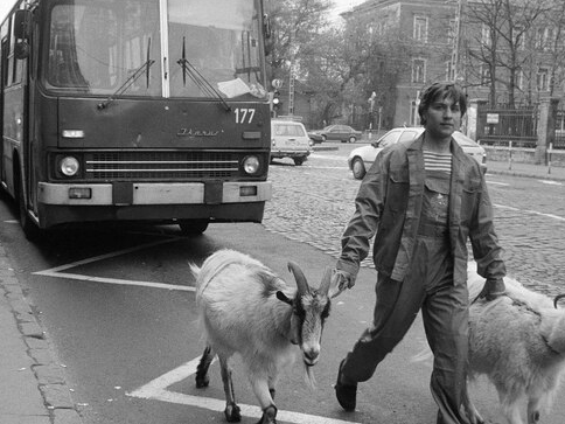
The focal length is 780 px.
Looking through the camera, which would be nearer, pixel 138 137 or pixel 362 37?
pixel 138 137

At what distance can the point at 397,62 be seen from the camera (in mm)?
75699

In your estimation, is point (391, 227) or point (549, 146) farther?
point (549, 146)

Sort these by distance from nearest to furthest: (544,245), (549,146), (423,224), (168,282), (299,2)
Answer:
(423,224) → (168,282) → (544,245) → (549,146) → (299,2)

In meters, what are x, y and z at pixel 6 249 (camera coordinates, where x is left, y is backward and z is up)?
(3.57, -9.84, -0.48)

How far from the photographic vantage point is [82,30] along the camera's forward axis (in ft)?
28.0

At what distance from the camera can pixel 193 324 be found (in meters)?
6.68

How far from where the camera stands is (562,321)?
4163 millimetres

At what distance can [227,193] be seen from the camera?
903 cm

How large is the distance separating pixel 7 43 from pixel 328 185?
35.4ft

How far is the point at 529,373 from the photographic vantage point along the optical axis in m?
4.23

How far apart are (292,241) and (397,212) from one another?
7259 mm

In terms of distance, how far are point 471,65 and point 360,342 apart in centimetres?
5207

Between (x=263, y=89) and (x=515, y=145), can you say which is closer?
(x=263, y=89)

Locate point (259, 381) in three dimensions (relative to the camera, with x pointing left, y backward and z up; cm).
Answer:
(13, -425, -92)

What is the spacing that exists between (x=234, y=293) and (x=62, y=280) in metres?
4.21

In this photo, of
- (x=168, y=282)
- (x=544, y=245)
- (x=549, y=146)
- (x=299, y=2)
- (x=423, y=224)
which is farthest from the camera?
(x=299, y=2)

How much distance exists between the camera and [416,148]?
421 cm

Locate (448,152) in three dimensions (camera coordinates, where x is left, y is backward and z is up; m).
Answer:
(-0.86, -4.19, 0.31)

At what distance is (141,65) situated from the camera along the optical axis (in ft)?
28.4

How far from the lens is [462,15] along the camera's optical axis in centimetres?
3773

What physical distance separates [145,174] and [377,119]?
70.4 m

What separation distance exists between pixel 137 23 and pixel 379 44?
67892 millimetres
